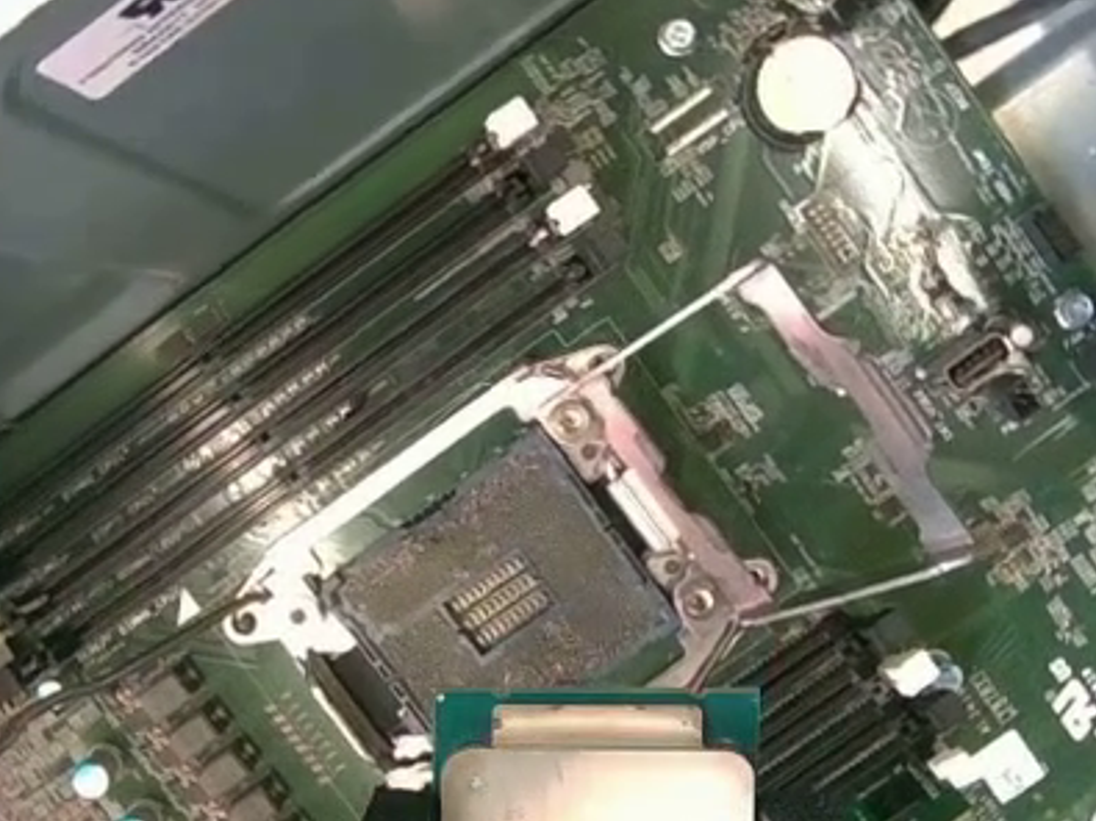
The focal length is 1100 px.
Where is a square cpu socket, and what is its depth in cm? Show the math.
Pixel: (486, 597)
Edges: (400, 677), (609, 525)
Size in pixels = √((609 - 400)² + (677 - 525)²) = 258 px
Physical size ≈ 5.5 cm
Distance = focal length · physical size / size in pixels = 1100 · 5.5 / 258 = 23.4 cm
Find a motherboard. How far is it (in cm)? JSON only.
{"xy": [1091, 653], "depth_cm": 23.8}
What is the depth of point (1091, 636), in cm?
23.7
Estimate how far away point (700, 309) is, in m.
0.232
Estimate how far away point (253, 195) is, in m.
0.207
